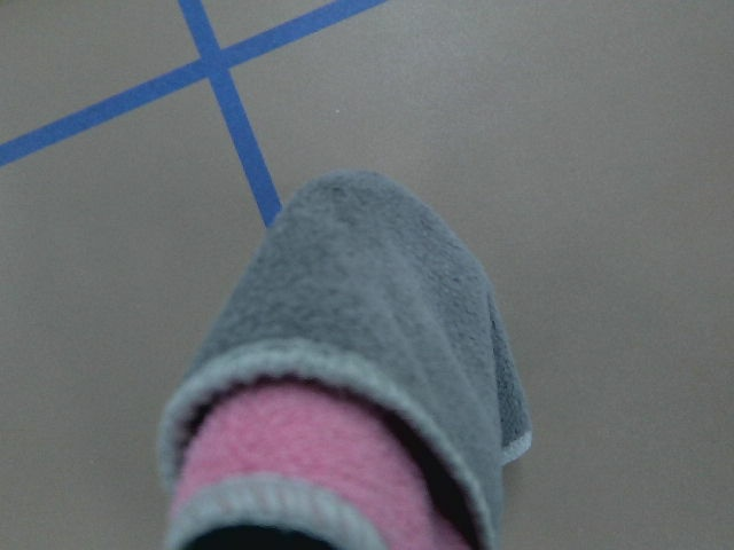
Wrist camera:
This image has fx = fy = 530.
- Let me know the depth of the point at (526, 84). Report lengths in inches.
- 9.1in from the camera.
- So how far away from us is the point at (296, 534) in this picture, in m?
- It's about 0.109m away.
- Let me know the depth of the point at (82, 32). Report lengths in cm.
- Maybe 24.9cm.
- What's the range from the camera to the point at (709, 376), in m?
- Around 0.213m.
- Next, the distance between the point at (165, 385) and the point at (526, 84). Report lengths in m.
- Best guess: 0.204m.
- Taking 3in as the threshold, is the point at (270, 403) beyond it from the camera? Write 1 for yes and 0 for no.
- 1
